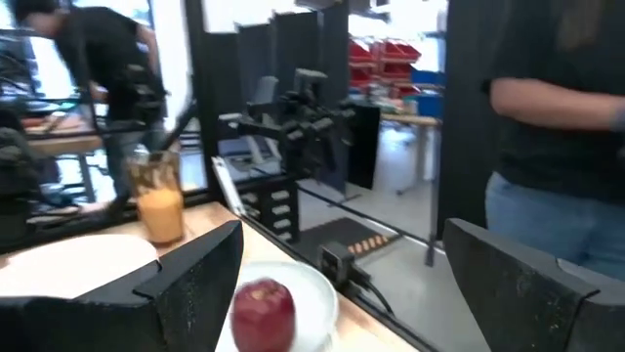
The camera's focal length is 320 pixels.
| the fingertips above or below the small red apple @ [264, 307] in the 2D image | above |
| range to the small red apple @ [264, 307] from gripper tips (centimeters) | 21.6 |
